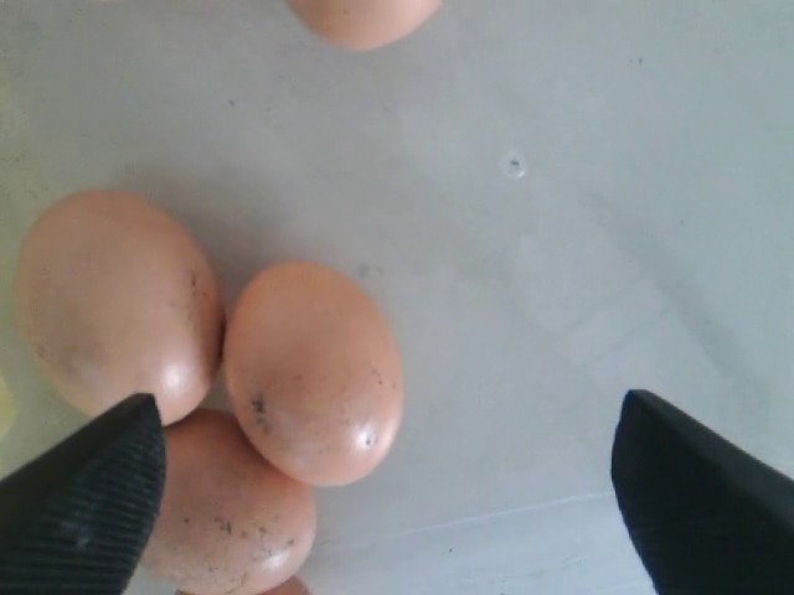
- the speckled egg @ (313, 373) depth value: 13.2 centimetres
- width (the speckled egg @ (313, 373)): 4.2 centimetres
